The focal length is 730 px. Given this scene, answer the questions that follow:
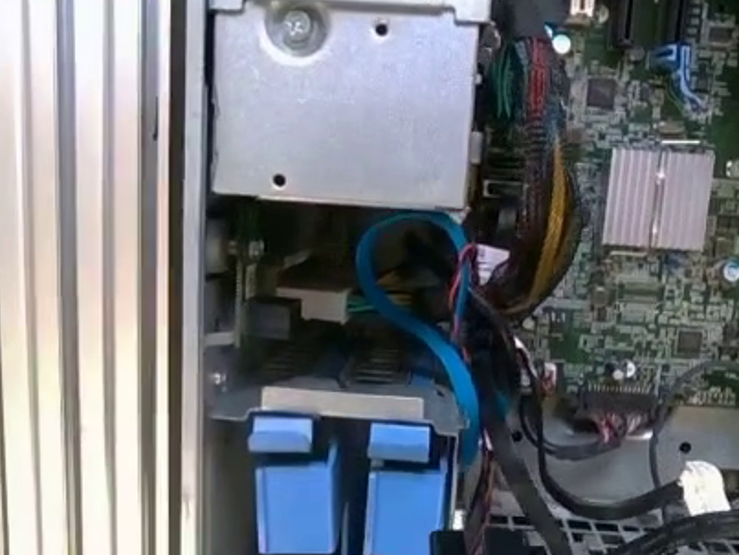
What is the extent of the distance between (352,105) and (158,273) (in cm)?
21.1

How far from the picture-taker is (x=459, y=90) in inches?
6.84

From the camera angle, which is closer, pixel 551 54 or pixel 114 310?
pixel 551 54

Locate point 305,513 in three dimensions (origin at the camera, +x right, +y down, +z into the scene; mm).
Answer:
(-18, 66, 198)

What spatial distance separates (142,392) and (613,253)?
23.6 centimetres

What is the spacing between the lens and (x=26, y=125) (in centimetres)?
35.6

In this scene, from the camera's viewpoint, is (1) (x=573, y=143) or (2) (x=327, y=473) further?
(1) (x=573, y=143)

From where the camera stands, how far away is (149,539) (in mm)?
375

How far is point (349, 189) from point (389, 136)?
0.052 ft

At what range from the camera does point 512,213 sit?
28.5 centimetres

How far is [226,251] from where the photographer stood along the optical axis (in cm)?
20.4

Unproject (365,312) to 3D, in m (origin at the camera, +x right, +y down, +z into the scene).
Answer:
(-0.001, 0.013, 0.257)

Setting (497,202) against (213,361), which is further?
(497,202)

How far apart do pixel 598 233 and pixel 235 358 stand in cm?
17.8

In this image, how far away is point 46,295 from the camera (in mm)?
364

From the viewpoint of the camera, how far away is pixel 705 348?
315mm

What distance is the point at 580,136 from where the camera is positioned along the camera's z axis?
309 mm

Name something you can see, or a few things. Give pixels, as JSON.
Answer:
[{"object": "blue wire", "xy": [422, 328]}]
